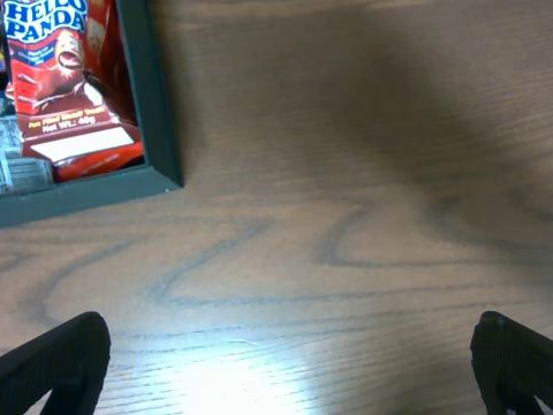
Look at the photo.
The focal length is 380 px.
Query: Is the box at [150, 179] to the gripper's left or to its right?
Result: left
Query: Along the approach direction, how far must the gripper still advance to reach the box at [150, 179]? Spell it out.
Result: seventeen centimetres
